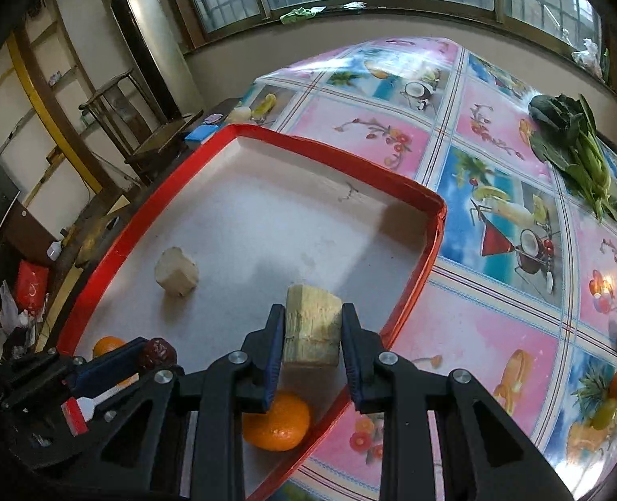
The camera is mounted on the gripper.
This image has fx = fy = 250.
For the spot at pixel (164, 91) versus the sugarcane chunk at (312, 325), the deeper object is the spot at pixel (164, 91).
In terms of distance to the camera, between the spot at pixel (234, 128) and the spot at pixel (119, 224) the larger belongs to the spot at pixel (119, 224).
Compared with the spot at pixel (226, 380), the spot at pixel (436, 68) is farther from the lens by 14.3 cm.
The estimated depth of the spot at pixel (132, 178) from the camera is 143.4 cm.
